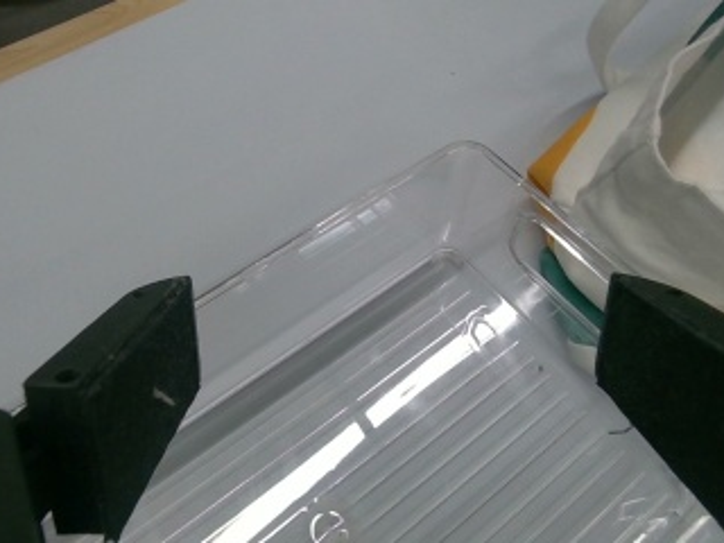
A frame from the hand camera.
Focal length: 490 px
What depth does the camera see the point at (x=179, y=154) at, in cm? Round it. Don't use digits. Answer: thirty centimetres
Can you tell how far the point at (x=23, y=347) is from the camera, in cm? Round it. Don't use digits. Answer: twenty-four centimetres
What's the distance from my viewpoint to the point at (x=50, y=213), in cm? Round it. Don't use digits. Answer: twenty-eight centimetres
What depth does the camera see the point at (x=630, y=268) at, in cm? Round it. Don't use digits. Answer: twenty centimetres
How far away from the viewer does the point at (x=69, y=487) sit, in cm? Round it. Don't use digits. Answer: six centimetres
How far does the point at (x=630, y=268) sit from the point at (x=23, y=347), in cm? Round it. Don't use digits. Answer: twenty-eight centimetres
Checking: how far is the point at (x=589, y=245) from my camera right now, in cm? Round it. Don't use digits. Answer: twenty-one centimetres
